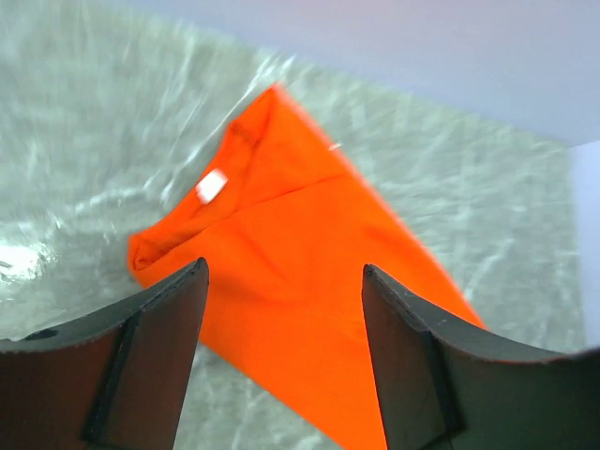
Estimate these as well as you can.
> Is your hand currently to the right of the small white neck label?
yep
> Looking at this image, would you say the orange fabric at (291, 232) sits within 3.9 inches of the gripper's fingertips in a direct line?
nope
